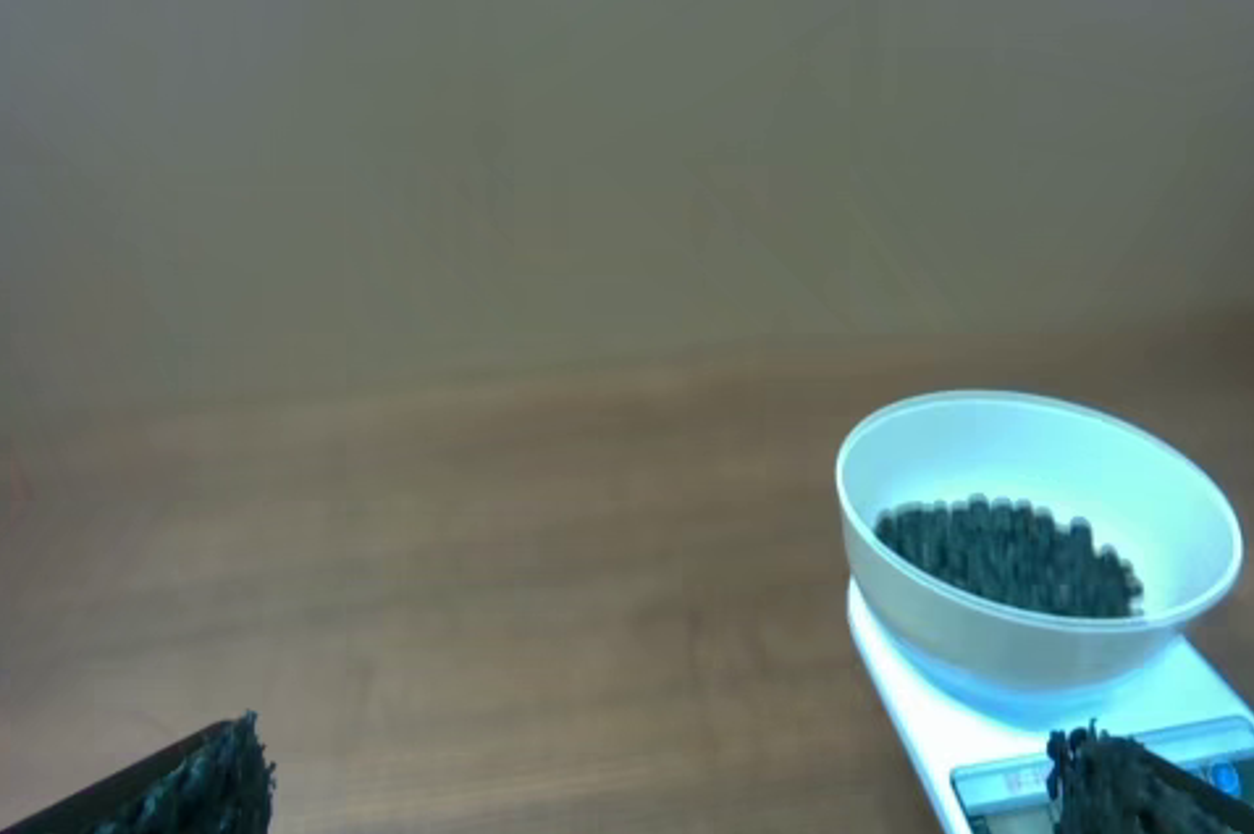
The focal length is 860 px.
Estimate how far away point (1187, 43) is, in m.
0.61
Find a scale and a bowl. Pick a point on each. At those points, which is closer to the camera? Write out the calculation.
Scale: pixel (1008, 795), depth ~ 34.1 cm
Bowl: pixel (1037, 533), depth ~ 42.5 cm
Depths: 34.1 < 42.5
Answer: scale
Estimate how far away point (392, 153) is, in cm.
56.2
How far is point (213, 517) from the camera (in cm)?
52.6
